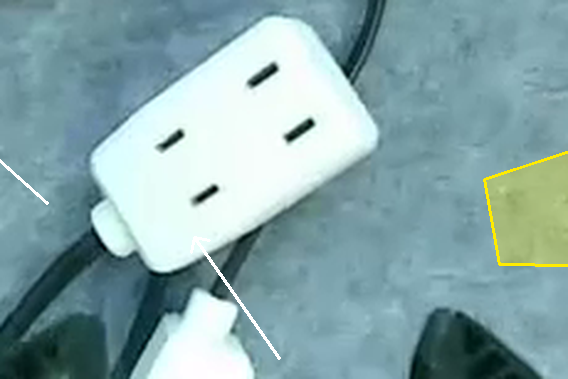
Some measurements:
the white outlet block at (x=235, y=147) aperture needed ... 3 cm
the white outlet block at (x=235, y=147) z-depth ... 20 cm
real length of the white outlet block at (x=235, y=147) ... 5 cm
